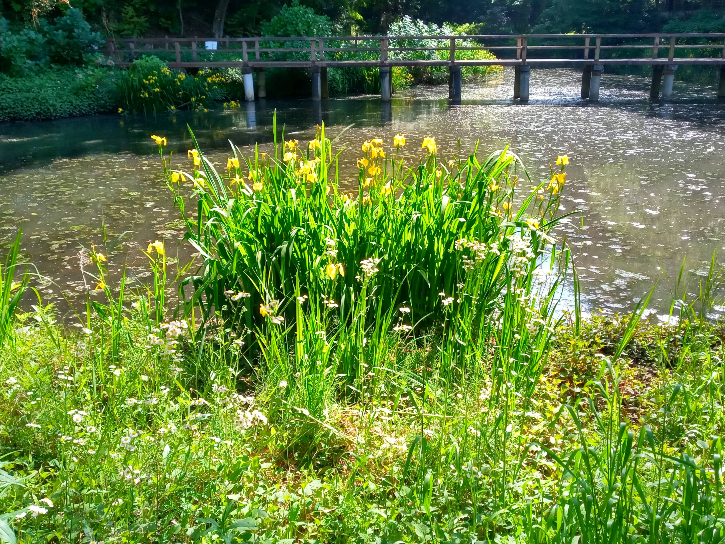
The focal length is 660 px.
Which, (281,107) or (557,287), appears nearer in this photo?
(557,287)

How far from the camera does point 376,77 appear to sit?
819 inches

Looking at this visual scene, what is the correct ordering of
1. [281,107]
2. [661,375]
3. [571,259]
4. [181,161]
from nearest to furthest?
[661,375] < [571,259] < [181,161] < [281,107]

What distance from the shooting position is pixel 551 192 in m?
3.73

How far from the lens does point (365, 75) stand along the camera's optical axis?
20.6 metres

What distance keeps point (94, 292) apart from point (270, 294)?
86.4 inches

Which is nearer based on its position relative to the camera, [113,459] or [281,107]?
[113,459]

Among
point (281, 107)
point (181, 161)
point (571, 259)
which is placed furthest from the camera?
point (281, 107)

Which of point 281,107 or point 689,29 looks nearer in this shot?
point 281,107

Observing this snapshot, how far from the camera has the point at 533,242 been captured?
341 cm

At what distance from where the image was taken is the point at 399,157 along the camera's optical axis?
9303mm

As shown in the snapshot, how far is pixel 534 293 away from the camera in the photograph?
12.9 ft

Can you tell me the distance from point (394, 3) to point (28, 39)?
2319 centimetres

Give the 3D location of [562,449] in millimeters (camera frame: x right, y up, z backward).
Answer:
(728, -646, -2378)

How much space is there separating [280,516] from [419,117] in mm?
13310

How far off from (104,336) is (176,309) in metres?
0.54

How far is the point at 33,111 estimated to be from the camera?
580 inches

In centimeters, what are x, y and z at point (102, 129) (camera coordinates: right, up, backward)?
(-529, 291, -1350)

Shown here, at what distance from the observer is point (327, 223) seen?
11.4 feet

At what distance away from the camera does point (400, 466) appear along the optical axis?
2.25 meters

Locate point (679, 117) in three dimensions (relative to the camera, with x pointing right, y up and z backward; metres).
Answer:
(6.89, 3.36, -14.04)

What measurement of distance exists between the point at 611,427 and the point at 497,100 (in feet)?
56.8

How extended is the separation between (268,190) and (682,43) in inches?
1192
